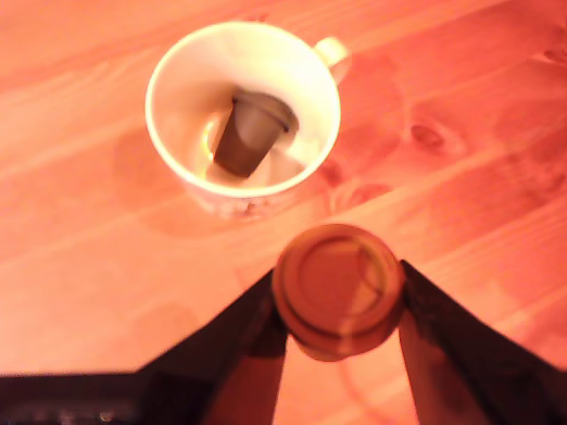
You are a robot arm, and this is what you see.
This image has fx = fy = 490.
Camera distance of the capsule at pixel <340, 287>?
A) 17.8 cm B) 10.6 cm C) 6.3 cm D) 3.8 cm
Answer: B)
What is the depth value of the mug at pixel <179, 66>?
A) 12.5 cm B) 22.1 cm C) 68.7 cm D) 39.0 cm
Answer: B)
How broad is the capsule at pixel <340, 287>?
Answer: 2.8 cm
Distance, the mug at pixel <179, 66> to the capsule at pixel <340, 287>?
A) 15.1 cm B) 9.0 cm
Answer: A)
